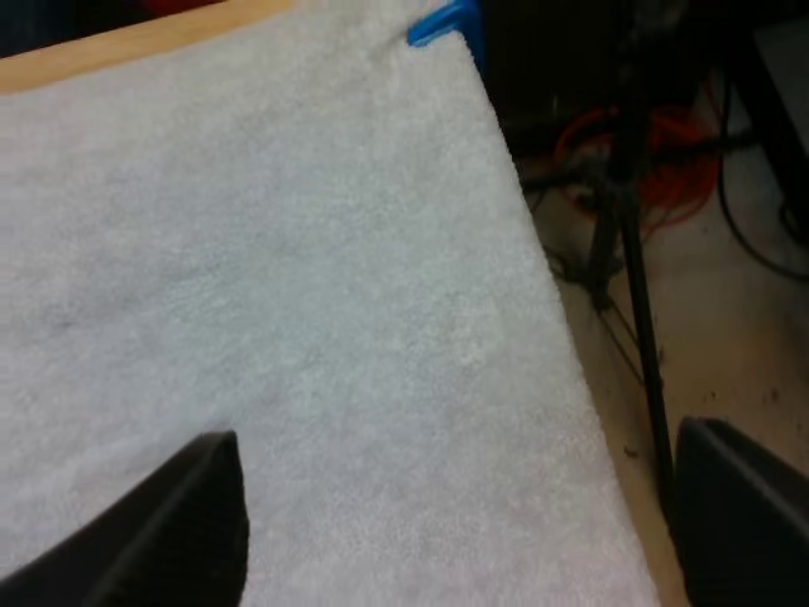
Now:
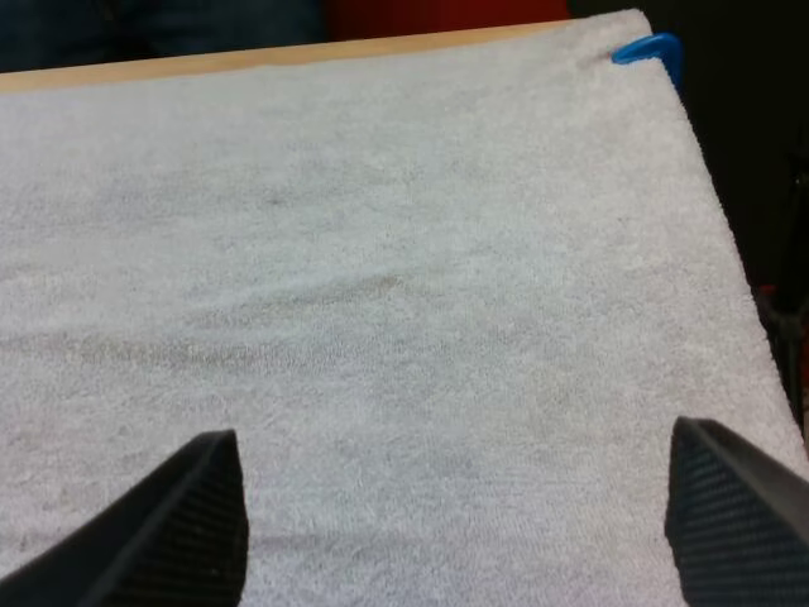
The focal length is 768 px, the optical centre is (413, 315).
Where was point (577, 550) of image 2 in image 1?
out of view
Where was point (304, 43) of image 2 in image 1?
[35, 36]
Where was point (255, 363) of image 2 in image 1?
hidden
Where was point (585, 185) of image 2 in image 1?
[406, 248]
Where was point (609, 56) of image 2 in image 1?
[404, 36]
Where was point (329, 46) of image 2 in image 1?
[68, 50]
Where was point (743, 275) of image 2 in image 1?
[573, 349]
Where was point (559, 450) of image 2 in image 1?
out of view
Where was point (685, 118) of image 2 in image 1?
[497, 128]
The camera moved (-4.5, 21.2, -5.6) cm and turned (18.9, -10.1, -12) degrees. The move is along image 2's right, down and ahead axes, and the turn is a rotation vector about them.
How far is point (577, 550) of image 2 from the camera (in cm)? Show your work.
In image 1: out of view, so can't triangulate
Depth by eye ≈ 34.3 cm
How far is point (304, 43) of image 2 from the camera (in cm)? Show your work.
In image 1: (35, 36)
Lens distortion: small
Without the rotation = (35, 36) rotated by (-18.9, 10.1, 12) degrees = (243, 259)
Shift in y = 259 − 43 = 216 px
Pixels from centre = 259 − 315 = -56 px
Depth = (focal length × move down − pixels from centre × move ahead) / shift = (768 × 21.2 − (-56) × (-5.6)) / 216 = (16281.6 − 313.6) / 216 = 15968 / 216 = 73.9 cm
